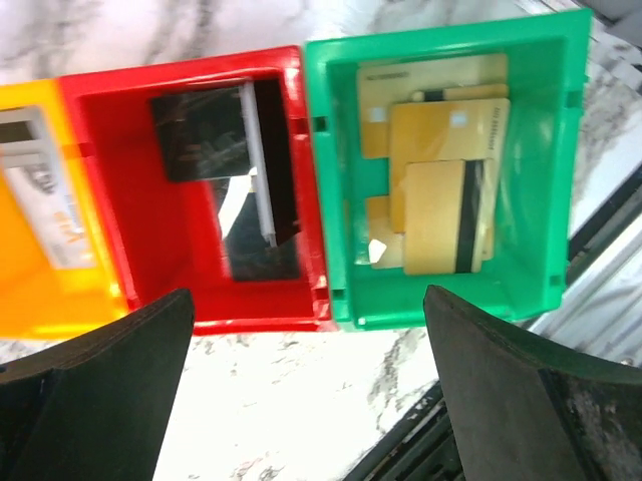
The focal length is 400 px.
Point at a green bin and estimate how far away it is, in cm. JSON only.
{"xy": [518, 285], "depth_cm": 23.8}
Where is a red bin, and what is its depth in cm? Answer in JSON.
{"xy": [162, 225], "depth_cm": 25.8}
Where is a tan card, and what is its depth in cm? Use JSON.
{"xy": [386, 245], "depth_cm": 28.2}
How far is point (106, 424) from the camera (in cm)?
8.8
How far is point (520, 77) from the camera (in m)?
0.21
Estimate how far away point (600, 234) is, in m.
0.28
